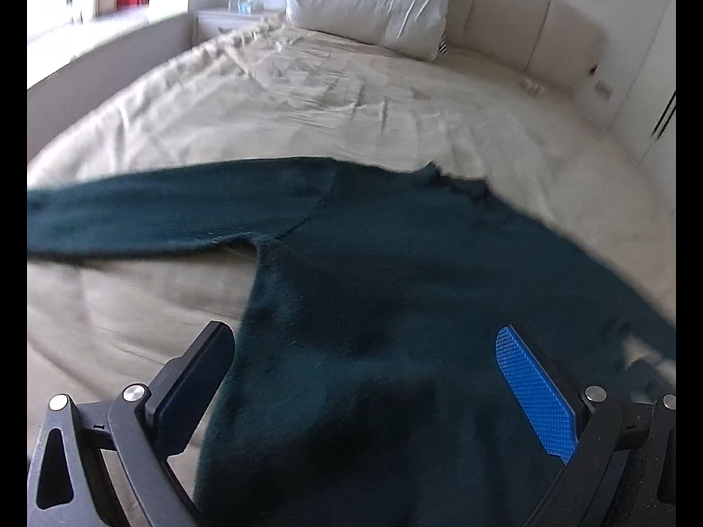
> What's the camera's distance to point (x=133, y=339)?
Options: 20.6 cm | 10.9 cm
20.6 cm
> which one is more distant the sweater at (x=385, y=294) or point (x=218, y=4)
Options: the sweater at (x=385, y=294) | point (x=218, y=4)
point (x=218, y=4)
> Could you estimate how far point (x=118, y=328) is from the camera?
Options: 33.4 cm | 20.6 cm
20.6 cm
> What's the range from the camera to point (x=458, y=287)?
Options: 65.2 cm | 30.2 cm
30.2 cm
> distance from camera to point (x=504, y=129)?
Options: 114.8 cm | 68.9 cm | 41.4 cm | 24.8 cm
68.9 cm
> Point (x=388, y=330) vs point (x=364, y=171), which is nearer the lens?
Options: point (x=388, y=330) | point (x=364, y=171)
point (x=388, y=330)
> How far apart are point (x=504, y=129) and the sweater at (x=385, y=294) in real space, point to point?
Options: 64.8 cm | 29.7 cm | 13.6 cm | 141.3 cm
64.8 cm
